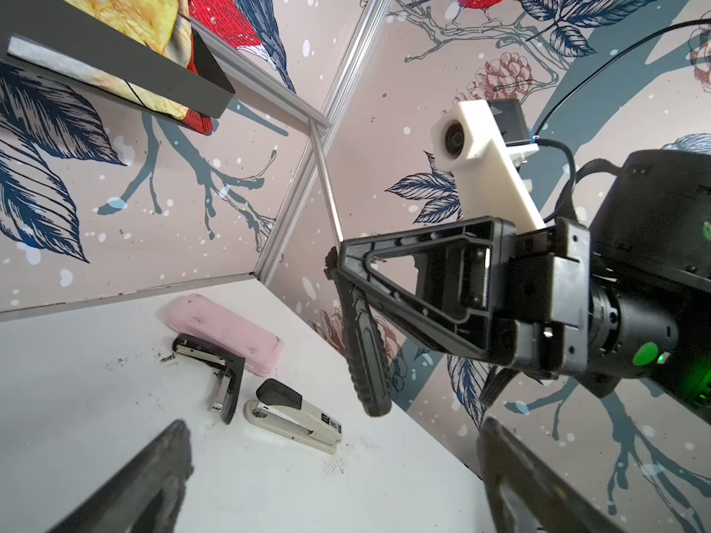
From the camera's viewpoint, the closer of the screwdriver seen at (363, 352) and the point at (33, 171) is the screwdriver seen at (363, 352).
The point at (6, 398) is more remote from the camera than the point at (463, 157) by 4.4 in.
The z-distance from the camera to the point at (611, 49) is 20.8 in.
The distance from the camera to the point at (669, 269) is 6.7 in.
As the crow flies, the screwdriver seen at (363, 352) to the point at (463, 157) is 4.8 in.
Along the optical axis, the point at (96, 312) is offset behind the point at (671, 167) by 10.7 in.
